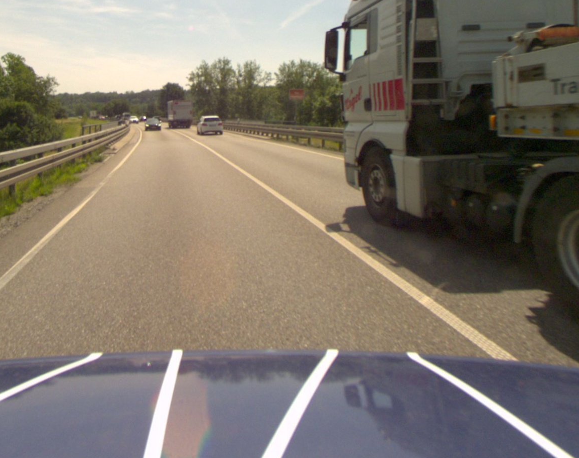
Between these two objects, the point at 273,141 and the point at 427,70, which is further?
the point at 273,141

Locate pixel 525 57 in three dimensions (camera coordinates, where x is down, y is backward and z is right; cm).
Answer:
(-147, -424, 193)

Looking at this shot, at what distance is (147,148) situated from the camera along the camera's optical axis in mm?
22800

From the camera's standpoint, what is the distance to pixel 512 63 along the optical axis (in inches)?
166

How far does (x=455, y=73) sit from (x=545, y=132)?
2.99 ft

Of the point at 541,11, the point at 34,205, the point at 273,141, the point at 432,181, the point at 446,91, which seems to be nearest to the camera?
the point at 541,11

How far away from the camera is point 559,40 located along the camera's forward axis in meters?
4.39

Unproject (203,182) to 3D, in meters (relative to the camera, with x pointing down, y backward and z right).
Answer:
(-1.09, -11.23, -2.17)

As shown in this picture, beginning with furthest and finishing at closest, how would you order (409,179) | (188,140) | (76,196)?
(188,140) → (76,196) → (409,179)

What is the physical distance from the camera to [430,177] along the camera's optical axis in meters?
5.25

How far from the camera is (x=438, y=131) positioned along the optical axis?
198 inches

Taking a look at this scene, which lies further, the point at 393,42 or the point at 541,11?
the point at 393,42

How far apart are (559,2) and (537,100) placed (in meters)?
0.88

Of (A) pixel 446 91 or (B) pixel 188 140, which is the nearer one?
(A) pixel 446 91

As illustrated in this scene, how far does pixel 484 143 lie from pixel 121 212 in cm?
574

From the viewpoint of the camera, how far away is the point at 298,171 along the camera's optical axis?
13.2 metres

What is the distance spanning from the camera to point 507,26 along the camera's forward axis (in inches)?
161

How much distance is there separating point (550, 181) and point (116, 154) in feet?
57.8

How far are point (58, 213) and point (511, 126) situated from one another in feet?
22.3

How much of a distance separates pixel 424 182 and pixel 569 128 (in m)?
1.30

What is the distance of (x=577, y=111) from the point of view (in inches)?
196

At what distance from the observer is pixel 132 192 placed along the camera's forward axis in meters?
9.85

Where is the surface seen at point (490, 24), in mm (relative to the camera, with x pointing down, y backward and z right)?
(-1753, -4162, 1668)
